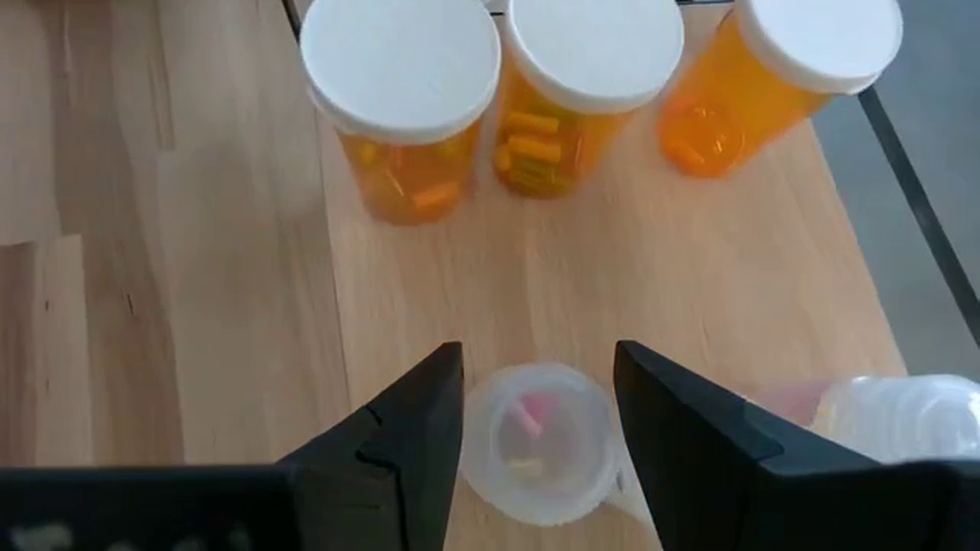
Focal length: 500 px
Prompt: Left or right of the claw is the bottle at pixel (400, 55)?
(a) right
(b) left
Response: (b)

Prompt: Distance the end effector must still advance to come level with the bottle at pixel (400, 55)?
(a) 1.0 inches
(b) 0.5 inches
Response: (a)

